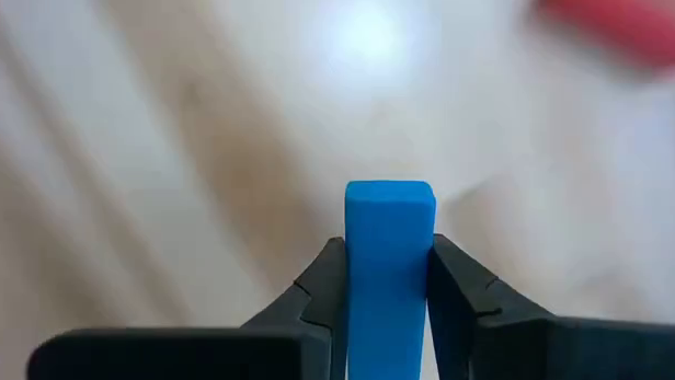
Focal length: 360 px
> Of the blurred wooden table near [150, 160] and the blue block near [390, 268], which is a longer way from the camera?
The blurred wooden table lies farther out.
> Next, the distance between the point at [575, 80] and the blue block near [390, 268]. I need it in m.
Roughly 0.141 m in a straight line.
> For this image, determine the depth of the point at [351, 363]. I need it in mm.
I'd estimate 109 mm.
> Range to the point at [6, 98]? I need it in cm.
Somewhere near 13.6 cm.
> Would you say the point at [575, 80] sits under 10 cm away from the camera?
Nope
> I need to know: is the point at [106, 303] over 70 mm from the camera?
Yep
